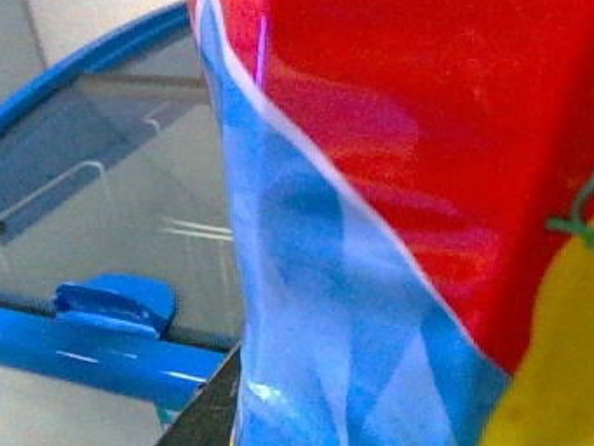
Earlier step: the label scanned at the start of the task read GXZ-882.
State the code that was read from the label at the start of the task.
The label scanned at the start of the task read GXZ-882.
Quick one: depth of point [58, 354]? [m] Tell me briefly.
The depth of point [58, 354] is 0.487 m.
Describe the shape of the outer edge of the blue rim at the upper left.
A curved arc
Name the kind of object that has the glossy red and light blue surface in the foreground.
A plastic packet or bag
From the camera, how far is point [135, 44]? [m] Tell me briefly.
Point [135, 44] sits 0.916 m from the camera.
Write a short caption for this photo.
A shiny packet in red, light blue and yellow is held close to the camera, with a clear, blue-edged container behind it.
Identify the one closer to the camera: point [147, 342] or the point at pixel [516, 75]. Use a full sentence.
Of point [147, 342] and the point at pixel [516, 75], the camera is closer to the point at pixel [516, 75].
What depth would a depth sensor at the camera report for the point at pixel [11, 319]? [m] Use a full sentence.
In this image, the depth of the point at pixel [11, 319] is roughly 0.519 m.
